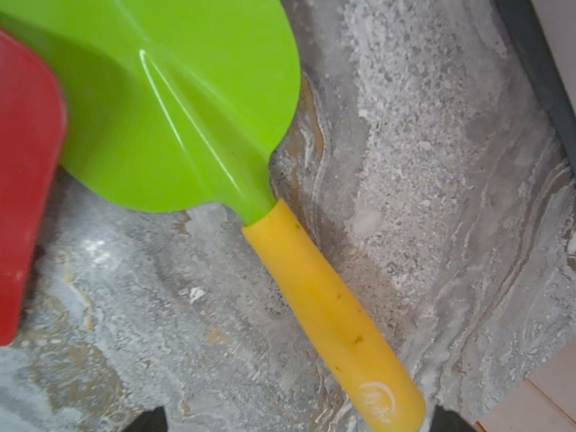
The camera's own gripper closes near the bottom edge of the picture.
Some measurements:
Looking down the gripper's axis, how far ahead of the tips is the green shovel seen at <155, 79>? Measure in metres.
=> about 0.038 m
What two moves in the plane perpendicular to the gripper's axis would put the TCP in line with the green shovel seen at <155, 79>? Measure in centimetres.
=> 4.2 cm left and 8.5 cm up
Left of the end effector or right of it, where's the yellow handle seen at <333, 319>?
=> right
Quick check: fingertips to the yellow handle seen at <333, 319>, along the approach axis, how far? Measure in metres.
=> about 0.028 m
